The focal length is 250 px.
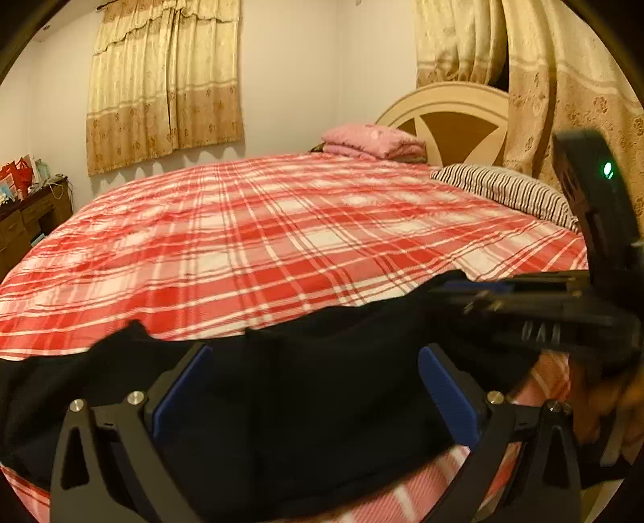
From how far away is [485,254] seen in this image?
1.012 feet

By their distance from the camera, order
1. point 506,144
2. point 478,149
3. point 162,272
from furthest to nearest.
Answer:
1. point 478,149
2. point 506,144
3. point 162,272

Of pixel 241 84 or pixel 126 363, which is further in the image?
pixel 241 84

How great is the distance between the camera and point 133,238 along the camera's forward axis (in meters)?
0.386

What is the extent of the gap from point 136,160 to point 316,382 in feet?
7.845

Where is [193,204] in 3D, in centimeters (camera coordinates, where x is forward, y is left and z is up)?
(55.1, 30.7, 17.7)

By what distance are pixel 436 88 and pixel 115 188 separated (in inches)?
76.68

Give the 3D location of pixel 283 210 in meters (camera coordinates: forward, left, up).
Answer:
(0.482, 0.064, 0.129)

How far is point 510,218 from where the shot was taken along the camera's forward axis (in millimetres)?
475

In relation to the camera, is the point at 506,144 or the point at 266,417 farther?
the point at 506,144

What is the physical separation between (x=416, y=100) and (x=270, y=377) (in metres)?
1.724

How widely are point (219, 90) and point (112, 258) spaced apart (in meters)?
2.081

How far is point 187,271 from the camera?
0.966 feet

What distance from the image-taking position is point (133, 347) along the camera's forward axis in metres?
0.163

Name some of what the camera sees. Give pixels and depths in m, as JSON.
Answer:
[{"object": "striped pillow", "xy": [503, 189], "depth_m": 0.635}, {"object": "red plaid bed", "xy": [282, 233], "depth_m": 0.388}, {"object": "pink folded blanket", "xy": [374, 141], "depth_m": 1.148}, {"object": "headboard", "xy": [451, 125], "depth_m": 1.047}]

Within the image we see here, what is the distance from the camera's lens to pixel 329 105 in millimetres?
2039

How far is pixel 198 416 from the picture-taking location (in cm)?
13.8

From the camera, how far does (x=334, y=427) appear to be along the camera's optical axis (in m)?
0.139
